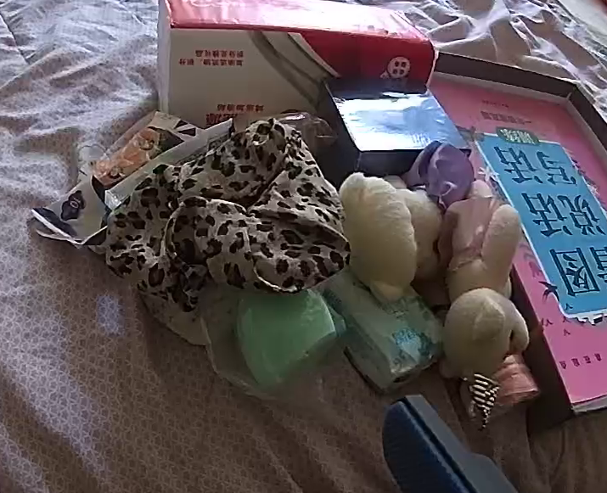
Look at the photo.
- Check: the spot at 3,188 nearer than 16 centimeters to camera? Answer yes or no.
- no
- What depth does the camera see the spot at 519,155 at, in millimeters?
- ~406 millimeters
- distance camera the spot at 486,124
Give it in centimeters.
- ~42 centimeters
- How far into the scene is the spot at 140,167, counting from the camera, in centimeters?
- ~26 centimeters
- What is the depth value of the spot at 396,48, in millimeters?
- ~321 millimeters
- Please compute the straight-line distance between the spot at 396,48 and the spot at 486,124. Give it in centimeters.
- ~14 centimeters
